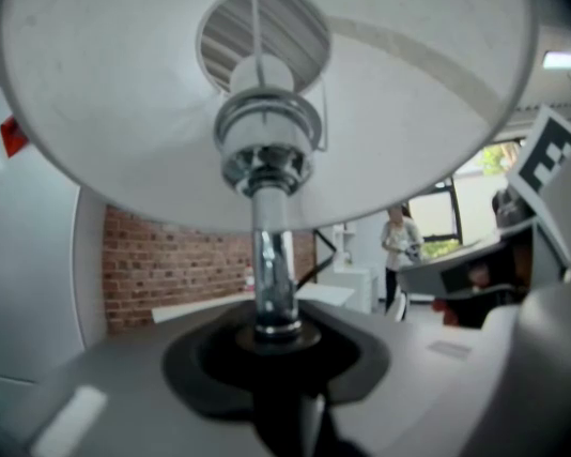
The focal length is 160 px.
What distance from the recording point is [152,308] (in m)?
0.742

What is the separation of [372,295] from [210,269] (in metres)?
2.137

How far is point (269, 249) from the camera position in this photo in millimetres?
81

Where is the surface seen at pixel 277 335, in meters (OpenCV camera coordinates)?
(-0.003, 0.049, 0.067)

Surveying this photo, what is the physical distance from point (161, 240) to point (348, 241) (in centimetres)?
281.1

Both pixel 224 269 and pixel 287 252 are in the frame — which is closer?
pixel 287 252

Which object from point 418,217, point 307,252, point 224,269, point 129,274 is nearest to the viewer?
point 129,274

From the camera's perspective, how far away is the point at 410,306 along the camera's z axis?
84.87 inches

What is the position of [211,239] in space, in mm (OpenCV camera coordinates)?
(-535, 81, 1093)

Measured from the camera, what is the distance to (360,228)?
2.821 meters

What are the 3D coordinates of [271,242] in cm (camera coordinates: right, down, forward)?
(-0.7, 0.7, 8.2)

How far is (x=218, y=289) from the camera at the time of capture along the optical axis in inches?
43.41

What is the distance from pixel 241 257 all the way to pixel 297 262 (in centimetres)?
77.9

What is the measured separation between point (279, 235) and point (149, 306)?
1.138m

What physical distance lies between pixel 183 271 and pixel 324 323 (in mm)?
1115

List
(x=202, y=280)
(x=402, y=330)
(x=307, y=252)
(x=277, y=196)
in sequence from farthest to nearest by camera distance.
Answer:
(x=307, y=252) → (x=202, y=280) → (x=277, y=196) → (x=402, y=330)

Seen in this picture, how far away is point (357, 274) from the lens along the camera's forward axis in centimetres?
173.8

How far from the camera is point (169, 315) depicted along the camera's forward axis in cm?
62.9

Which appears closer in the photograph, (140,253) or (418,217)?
(140,253)

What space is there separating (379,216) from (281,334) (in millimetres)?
3118

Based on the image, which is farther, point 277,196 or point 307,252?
point 307,252

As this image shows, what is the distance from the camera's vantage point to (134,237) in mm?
708

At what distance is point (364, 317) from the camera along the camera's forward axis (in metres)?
0.073
